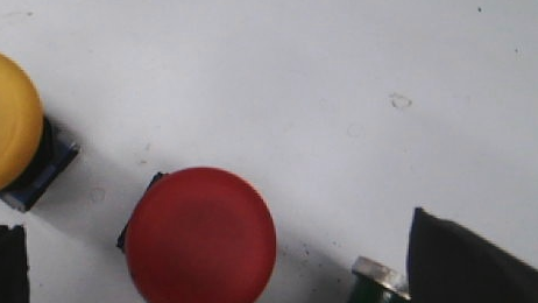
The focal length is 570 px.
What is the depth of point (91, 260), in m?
0.212
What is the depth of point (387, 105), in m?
0.237
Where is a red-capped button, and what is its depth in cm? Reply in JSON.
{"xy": [199, 234], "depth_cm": 14.4}
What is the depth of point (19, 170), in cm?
14.4
